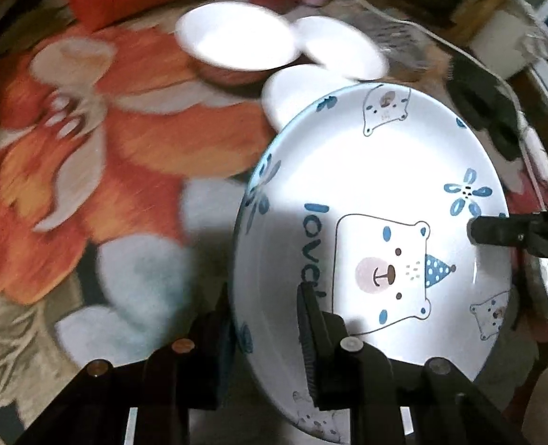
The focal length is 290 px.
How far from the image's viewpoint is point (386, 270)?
0.493 ft

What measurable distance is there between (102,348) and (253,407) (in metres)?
0.115

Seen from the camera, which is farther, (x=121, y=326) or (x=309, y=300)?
(x=121, y=326)

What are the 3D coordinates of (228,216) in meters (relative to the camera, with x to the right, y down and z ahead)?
(-0.035, -0.005, 0.225)

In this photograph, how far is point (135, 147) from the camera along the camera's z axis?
0.218 meters

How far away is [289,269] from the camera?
0.427ft

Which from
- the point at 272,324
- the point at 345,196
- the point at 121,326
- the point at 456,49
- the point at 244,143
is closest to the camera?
the point at 272,324

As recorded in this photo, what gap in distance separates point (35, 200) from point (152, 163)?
108 mm

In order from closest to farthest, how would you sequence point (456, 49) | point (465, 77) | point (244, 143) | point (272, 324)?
point (272, 324) < point (244, 143) < point (465, 77) < point (456, 49)

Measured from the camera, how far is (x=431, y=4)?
1.905 ft

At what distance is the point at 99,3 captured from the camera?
210mm

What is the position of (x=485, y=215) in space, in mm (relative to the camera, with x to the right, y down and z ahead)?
(144, -4, 160)

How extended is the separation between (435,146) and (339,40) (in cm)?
23.3

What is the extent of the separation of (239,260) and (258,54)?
0.249 metres

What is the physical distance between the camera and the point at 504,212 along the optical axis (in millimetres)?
151

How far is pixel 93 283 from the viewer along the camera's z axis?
176mm

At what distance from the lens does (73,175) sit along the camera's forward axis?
0.636 feet

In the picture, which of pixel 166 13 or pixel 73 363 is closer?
pixel 73 363

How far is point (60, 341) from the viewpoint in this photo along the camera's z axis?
0.154 m

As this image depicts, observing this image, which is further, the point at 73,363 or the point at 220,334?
the point at 73,363

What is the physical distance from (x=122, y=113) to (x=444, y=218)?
27.1cm

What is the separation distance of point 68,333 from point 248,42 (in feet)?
1.029

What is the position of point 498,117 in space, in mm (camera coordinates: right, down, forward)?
(417, -192, 396)
